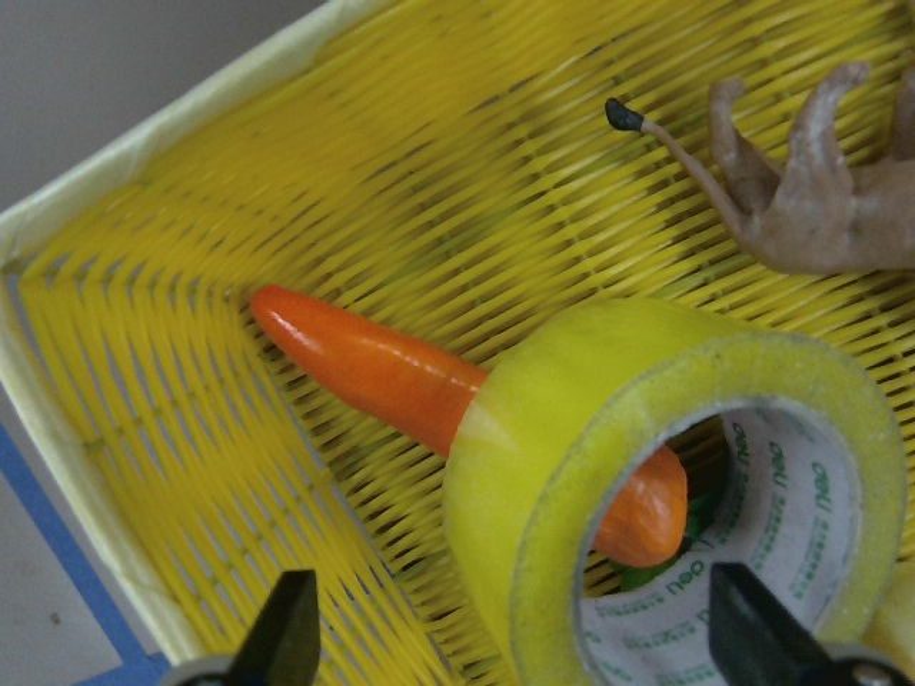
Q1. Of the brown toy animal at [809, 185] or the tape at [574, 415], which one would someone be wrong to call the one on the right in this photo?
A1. The tape

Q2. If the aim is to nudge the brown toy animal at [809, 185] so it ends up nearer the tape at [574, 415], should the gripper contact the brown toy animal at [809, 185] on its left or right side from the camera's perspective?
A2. Right

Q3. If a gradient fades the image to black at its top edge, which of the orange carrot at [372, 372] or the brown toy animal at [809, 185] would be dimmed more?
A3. The brown toy animal

